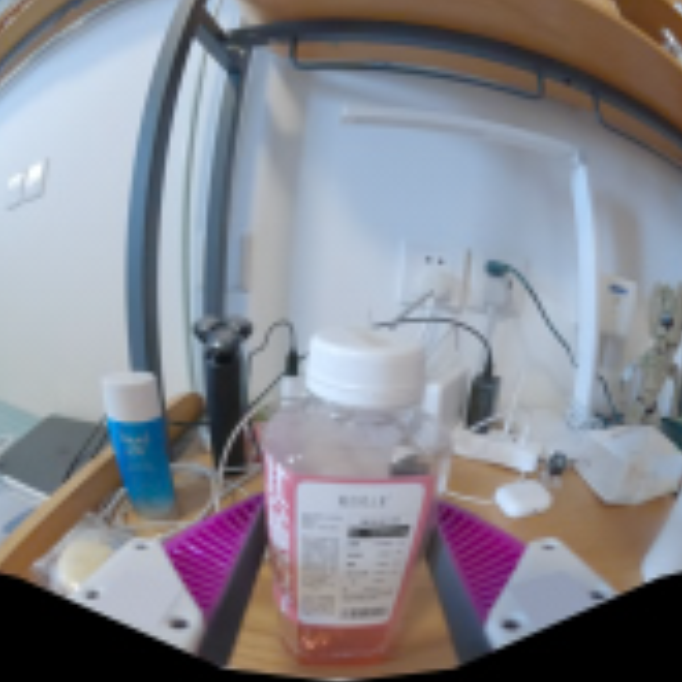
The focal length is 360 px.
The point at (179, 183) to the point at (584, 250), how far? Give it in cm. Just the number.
55.1
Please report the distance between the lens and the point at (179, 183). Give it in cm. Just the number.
44.0
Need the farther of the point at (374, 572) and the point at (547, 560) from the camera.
point at (374, 572)
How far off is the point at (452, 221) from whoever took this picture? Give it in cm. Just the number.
44.4
